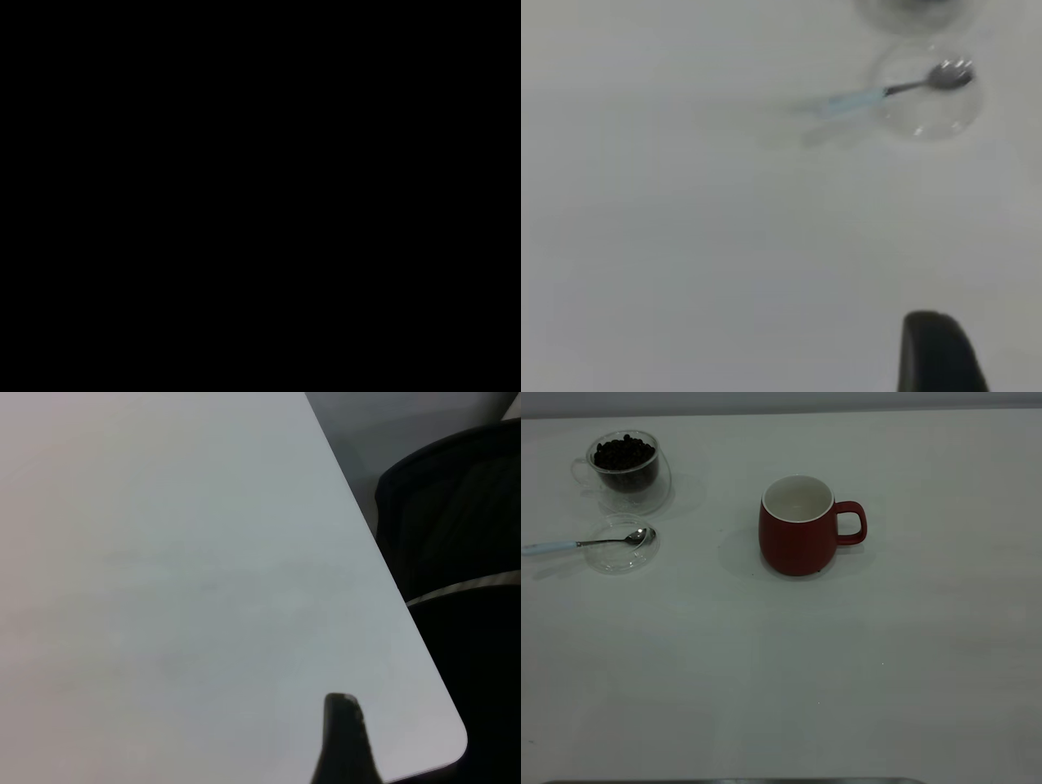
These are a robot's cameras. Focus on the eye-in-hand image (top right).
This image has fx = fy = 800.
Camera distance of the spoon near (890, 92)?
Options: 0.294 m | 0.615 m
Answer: 0.615 m
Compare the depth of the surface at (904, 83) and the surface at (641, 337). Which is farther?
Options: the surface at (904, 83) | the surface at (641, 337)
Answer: the surface at (904, 83)
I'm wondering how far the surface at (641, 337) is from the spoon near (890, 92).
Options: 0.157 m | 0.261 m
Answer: 0.261 m
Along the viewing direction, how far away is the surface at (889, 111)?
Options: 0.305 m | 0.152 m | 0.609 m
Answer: 0.609 m
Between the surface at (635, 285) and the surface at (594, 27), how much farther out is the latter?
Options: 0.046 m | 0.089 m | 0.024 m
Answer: 0.089 m
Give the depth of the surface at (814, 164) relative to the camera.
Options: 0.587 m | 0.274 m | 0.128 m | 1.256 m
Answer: 0.587 m
